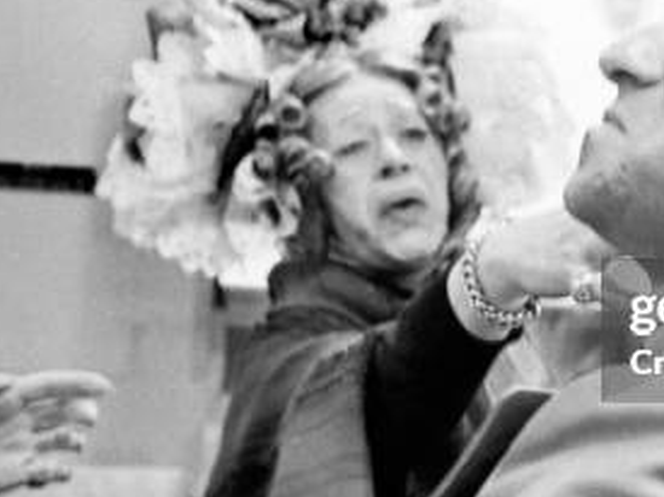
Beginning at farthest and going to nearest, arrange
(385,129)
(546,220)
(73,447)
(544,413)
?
(385,129) > (73,447) > (546,220) > (544,413)

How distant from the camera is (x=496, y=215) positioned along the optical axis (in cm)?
153

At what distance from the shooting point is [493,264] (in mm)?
953

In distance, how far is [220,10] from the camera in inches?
60.2

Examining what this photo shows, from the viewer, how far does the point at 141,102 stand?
5.00 ft

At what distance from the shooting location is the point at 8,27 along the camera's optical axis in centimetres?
233

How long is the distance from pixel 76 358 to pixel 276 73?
89 centimetres

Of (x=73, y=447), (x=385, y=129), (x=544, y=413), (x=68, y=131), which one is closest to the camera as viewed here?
(x=544, y=413)

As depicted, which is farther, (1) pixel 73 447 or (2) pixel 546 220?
(1) pixel 73 447

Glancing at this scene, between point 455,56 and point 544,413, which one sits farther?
point 455,56

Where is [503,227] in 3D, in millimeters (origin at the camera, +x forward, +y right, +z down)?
(956, 97, -12)

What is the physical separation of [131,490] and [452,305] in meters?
0.76

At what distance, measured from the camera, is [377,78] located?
1436mm

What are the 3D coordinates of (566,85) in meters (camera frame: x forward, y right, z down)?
(2.24, 0.31, -0.22)

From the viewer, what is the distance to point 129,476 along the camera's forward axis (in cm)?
171

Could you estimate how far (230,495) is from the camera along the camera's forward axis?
127 cm

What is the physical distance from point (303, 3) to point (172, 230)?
24cm

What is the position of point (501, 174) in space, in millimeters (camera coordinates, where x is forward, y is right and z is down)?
(1508, 151, -66)

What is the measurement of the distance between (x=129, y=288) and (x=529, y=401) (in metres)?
1.62

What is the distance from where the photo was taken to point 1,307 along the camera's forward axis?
7.44 ft

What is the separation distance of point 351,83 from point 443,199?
0.13m

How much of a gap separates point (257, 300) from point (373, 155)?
927 mm

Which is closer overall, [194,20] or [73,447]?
[73,447]
